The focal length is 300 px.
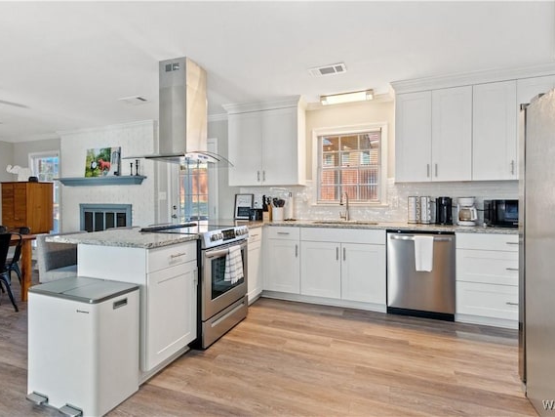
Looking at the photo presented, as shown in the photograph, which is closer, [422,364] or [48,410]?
[48,410]

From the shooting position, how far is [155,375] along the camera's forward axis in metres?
2.13

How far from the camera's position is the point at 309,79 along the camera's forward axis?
3289mm

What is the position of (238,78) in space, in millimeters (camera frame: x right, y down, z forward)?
(-422, -1401, 3248)

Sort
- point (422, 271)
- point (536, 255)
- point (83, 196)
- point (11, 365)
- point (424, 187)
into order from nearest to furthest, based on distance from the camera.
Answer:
1. point (536, 255)
2. point (11, 365)
3. point (422, 271)
4. point (424, 187)
5. point (83, 196)

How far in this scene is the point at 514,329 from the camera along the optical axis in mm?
2871

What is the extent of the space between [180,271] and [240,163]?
2238 mm

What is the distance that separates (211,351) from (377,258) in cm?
193

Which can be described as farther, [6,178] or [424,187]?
[6,178]

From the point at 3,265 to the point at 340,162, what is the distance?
165 inches

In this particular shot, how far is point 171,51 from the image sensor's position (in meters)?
2.66

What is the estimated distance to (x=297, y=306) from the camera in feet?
11.6

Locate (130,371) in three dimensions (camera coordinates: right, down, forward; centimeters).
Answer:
(-93, 102, 188)

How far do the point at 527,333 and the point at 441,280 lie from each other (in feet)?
4.03

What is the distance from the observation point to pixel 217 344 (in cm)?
258

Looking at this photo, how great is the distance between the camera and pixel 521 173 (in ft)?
6.25

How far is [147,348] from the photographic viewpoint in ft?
6.50

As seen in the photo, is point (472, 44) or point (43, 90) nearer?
point (472, 44)

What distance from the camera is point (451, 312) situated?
9.97 feet

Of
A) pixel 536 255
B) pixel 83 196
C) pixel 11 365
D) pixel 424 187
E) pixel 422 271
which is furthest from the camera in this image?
pixel 83 196

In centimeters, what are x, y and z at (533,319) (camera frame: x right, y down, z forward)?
(148, 64, 175)

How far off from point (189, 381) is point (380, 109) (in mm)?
3627

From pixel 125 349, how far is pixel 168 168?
3.75m
